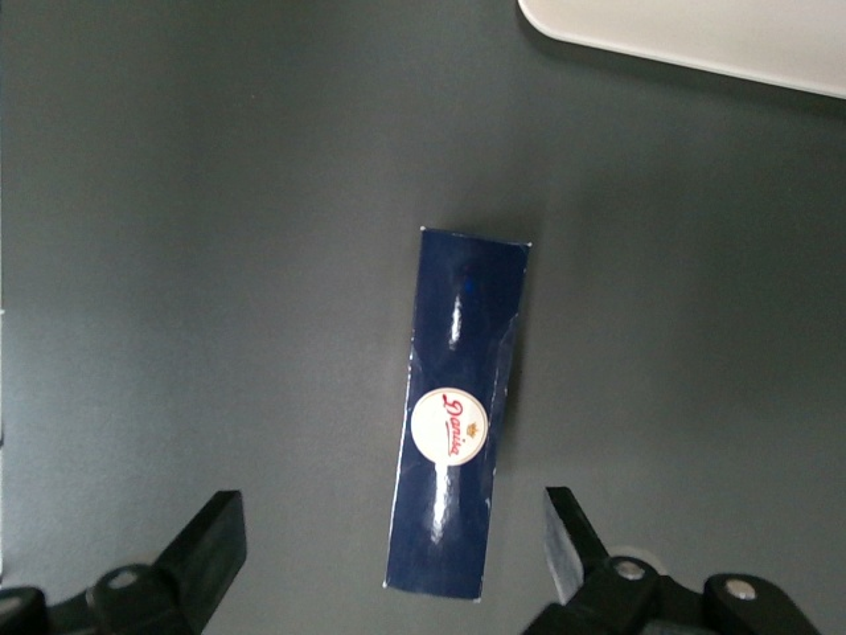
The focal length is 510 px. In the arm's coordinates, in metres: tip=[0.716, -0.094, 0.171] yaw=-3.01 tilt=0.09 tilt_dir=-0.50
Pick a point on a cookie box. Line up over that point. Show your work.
Cookie box: pixel (458, 412)
Spot straight below the gripper: (402, 448)
Offset right in the picture ≈ 0.022 m
Offset up in the picture ≈ 0.015 m
Picture right, in the arm's axes = (cos(yaw), sin(yaw)) = (cos(-3.01), sin(-3.01)) = (-0.991, -0.131)
Picture up, in the arm's axes = (-sin(yaw), cos(yaw)) = (0.131, -0.991)
Move = offset right × picture right + offset up × picture up = 0.022 × (-0.991, -0.131) + 0.015 × (0.131, -0.991) = (-0.020, -0.018) m
Target = tip + move = (0.716, -0.094) + (-0.020, -0.018) = (0.696, -0.112) m
Length of the move = √((-0.020)² + (-0.018)²) = 0.027 m
Lined up to begin with (within 0.02 m)? 0.027 ≥ 0.02, so no
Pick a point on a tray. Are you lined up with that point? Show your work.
Tray: pixel (688, 33)
Spot straight below the gripper: (402, 448)
Offset right in the picture ≈ 0.146 m
Offset up in the picture ≈ 0.193 m
Picture right, in the arm's axes = (cos(yaw), sin(yaw)) = (cos(-3.01), sin(-3.01)) = (-0.991, -0.131)
Picture up, in the arm's axes = (-sin(yaw), cos(yaw)) = (0.131, -0.991)
Move = offset right × picture right + offset up × picture up = 0.146 × (-0.991, -0.131) + 0.193 × (0.131, -0.991) = (-0.119, -0.210) m
Target = tip + move = (0.716, -0.094) + (-0.119, -0.210) = (0.597, -0.304) m
Length of the move = √((-0.119)² + (-0.210)²) = 0.241 m
Lined up (within 0.02 m)? 0.241 ≥ 0.02, so no
